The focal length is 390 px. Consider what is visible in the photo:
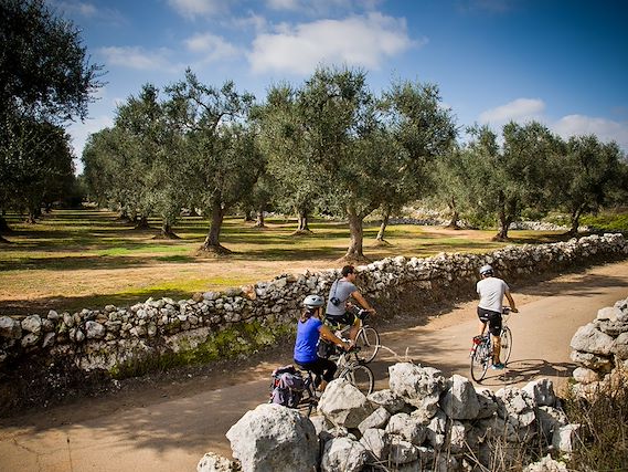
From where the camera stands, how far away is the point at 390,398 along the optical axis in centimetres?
603

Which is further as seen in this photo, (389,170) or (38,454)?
(389,170)

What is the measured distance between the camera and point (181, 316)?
10.6m

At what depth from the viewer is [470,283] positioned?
18.9 m

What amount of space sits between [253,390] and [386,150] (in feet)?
57.8

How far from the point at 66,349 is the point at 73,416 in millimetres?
1707

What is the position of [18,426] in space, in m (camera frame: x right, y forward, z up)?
(-5.65, 7.44, -3.62)

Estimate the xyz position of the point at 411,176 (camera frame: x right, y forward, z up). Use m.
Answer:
(5.98, 24.26, 3.68)

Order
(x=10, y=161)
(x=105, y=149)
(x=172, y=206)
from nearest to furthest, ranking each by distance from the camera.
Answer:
(x=10, y=161), (x=172, y=206), (x=105, y=149)

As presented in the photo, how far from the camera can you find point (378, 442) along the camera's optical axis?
526 centimetres

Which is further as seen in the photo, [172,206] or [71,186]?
[71,186]

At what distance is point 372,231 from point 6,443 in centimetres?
5223

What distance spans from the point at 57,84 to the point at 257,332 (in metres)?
13.2

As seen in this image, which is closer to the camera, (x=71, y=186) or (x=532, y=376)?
(x=532, y=376)

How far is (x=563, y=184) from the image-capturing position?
43.5 m

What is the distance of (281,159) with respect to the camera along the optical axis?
79.8 feet

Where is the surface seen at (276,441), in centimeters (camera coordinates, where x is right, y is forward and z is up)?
(-47, 487, -255)

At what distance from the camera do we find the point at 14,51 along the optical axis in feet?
46.1

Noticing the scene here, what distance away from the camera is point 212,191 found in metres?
29.0

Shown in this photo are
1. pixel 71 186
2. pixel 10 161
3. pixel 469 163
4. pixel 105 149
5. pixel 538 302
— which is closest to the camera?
pixel 10 161

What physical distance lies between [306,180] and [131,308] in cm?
1455

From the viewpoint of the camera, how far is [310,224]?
70.0m

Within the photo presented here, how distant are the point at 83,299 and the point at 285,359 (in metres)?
9.66
